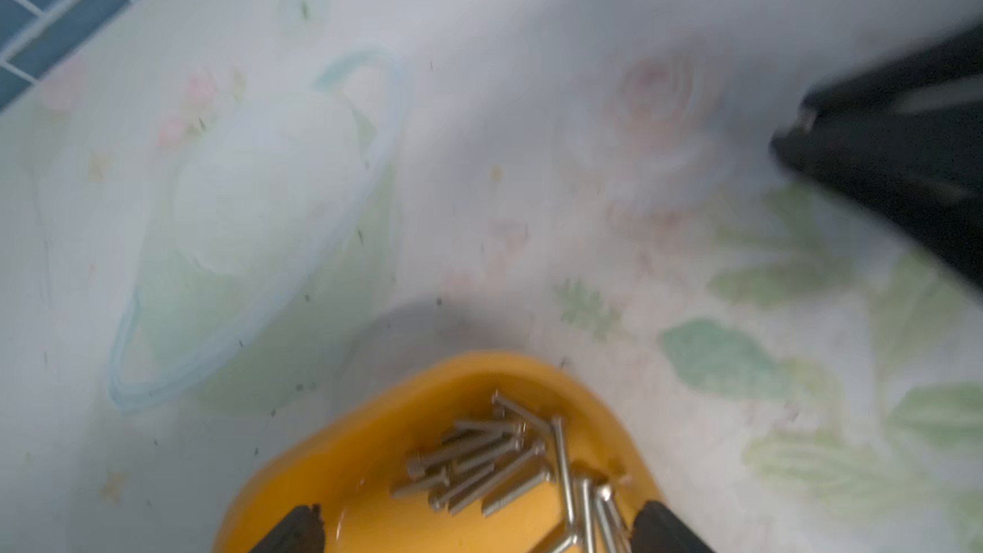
From the fingertips, the distance to the thin silver-grey metal screw near column 493, row 503 comes to 3.7 inches.
